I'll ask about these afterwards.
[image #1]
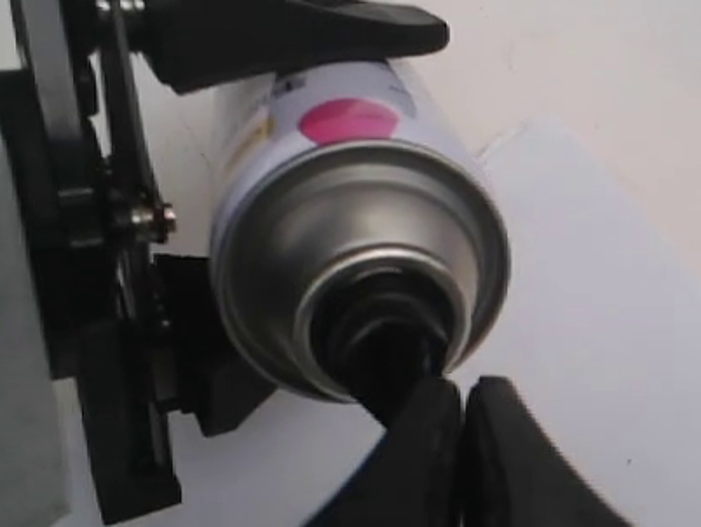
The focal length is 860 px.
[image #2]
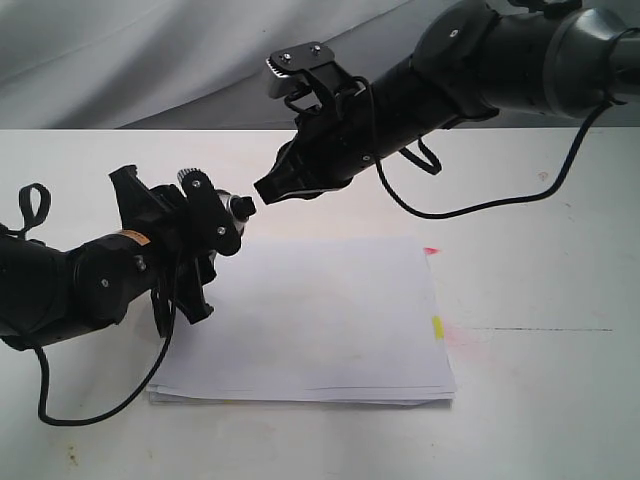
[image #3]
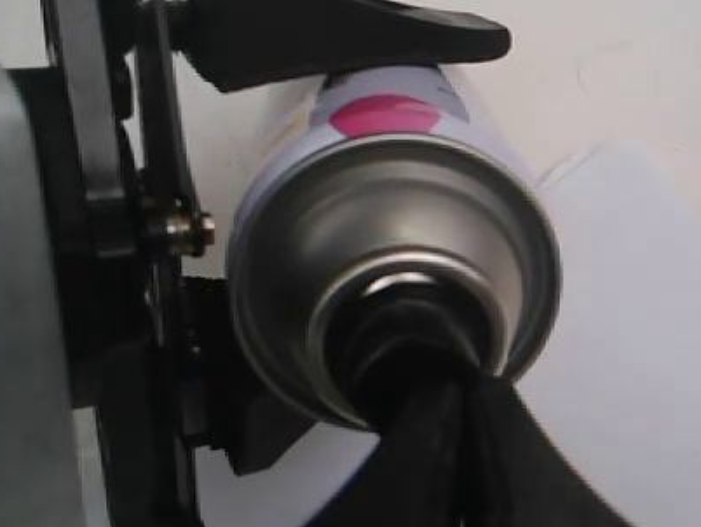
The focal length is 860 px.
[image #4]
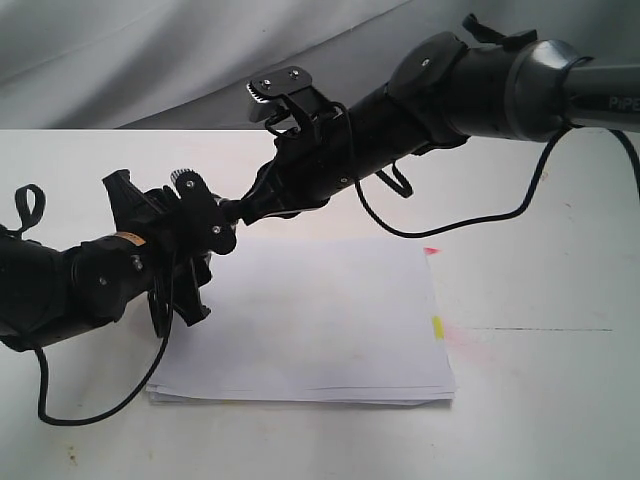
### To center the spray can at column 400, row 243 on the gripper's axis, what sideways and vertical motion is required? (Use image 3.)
Left: 1.0 cm and up: 2.4 cm

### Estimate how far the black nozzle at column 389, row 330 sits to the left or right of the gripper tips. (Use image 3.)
Left: 1.1 cm

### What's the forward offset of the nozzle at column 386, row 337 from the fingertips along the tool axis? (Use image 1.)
2.7 cm

